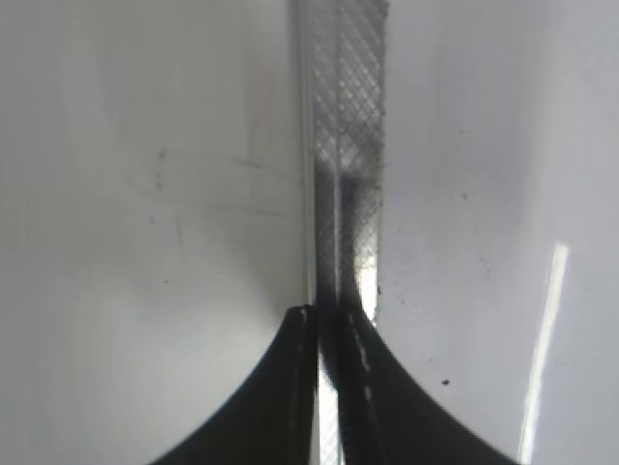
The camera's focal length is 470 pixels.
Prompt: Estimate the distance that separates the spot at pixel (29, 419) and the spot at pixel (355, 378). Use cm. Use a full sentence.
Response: In the real scene, the spot at pixel (29, 419) and the spot at pixel (355, 378) are separated by 9.8 cm, point to point.

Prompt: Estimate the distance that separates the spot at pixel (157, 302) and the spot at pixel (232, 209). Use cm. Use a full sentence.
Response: In the real scene, the spot at pixel (157, 302) and the spot at pixel (232, 209) are separated by 3.2 cm, point to point.

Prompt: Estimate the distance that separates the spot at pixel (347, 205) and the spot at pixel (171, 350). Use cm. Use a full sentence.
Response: In the real scene, the spot at pixel (347, 205) and the spot at pixel (171, 350) are separated by 6.2 cm, point to point.

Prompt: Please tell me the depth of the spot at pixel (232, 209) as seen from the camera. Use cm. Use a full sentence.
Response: From the viewpoint of this photo, the spot at pixel (232, 209) is 11.8 cm away.

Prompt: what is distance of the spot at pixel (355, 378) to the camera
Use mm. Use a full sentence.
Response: From the viewpoint of this photo, the spot at pixel (355, 378) is 86 mm away.

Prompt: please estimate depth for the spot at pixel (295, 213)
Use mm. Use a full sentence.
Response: Seen from the camera, the spot at pixel (295, 213) lies at a depth of 119 mm.

